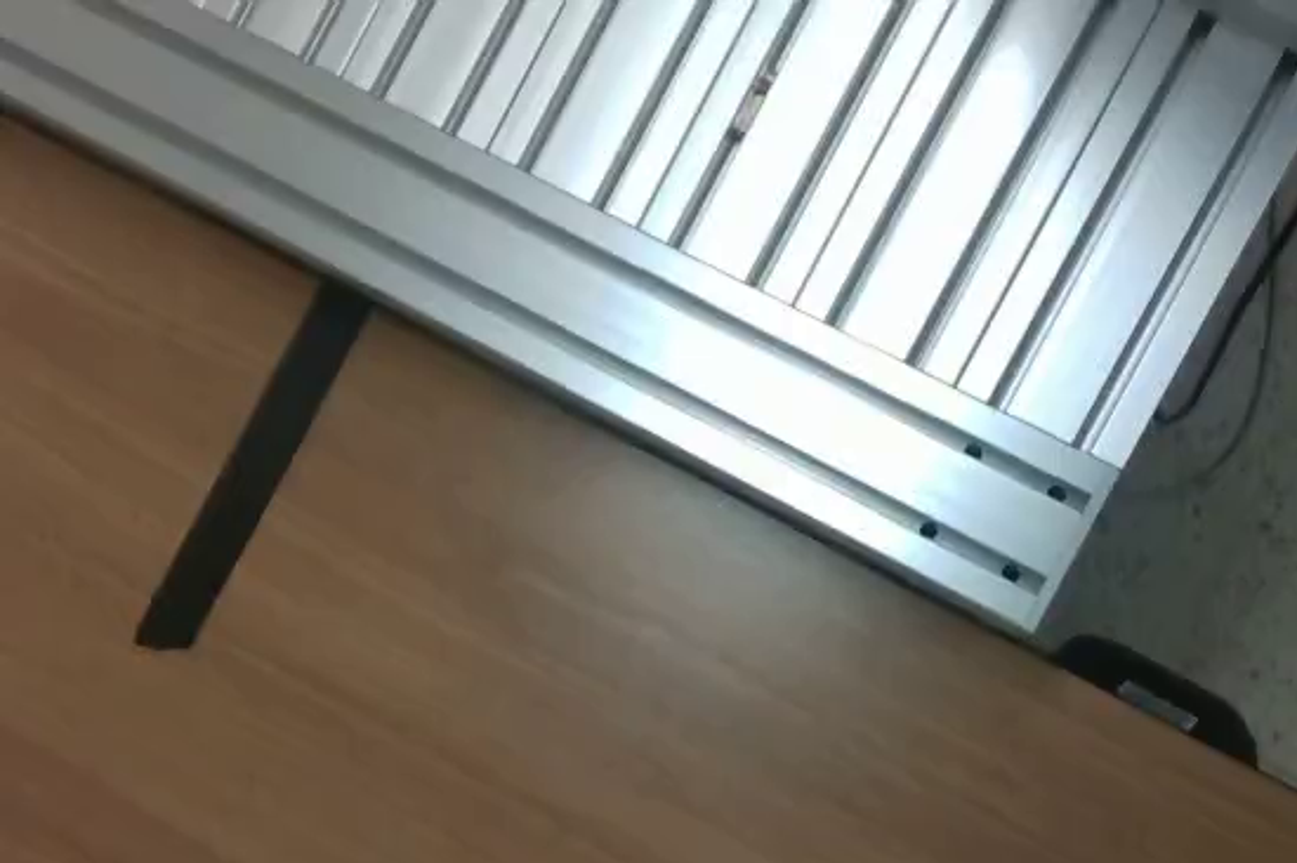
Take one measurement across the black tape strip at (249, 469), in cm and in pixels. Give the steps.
Physical span ≈ 2.2 cm
Endpoints: (229, 458), (279, 485)
Apparent span = √((279 - 229)² + (485 - 458)²) = 57 px
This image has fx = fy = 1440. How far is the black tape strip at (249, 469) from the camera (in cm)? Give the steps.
Depth = focal length × physical span / apparent span = 1440 × 2.2 / 57 = 55.6 cm
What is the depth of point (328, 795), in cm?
54.5
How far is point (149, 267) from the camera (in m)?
0.573
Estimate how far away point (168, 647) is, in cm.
55.9
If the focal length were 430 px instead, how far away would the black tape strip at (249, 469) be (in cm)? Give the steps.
Depth = focal length × physical span / apparent span = 430 × 2.2 / 57 = 16.6 cm
